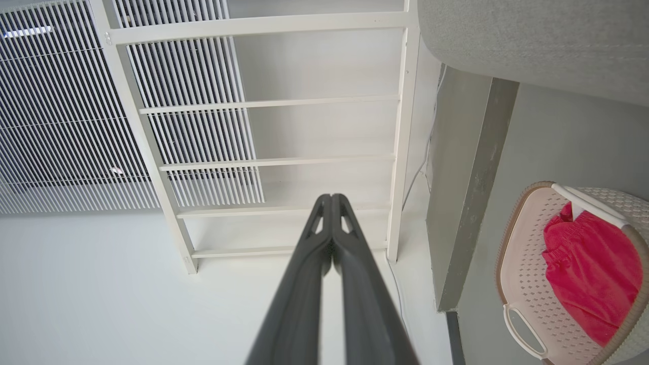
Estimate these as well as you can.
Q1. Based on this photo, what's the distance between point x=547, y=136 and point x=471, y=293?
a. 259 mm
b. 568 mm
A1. b. 568 mm

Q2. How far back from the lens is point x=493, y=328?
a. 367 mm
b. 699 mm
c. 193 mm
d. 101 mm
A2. b. 699 mm

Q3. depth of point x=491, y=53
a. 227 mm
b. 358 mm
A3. a. 227 mm

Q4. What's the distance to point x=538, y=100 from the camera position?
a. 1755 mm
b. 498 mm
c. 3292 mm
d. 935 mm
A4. b. 498 mm

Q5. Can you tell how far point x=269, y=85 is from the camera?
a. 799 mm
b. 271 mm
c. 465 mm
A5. a. 799 mm

